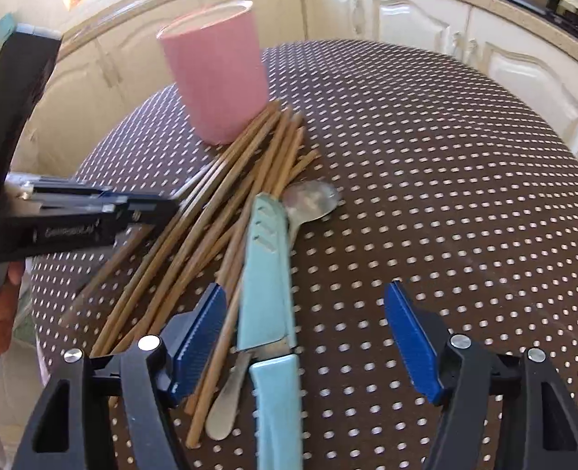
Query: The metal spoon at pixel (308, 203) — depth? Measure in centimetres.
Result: Close to 18.5 centimetres.
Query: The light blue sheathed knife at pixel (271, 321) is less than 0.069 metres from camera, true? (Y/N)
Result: N
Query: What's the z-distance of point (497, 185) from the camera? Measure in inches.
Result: Point (497, 185) sits about 7.2 inches away.
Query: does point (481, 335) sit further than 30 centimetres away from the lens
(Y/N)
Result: N
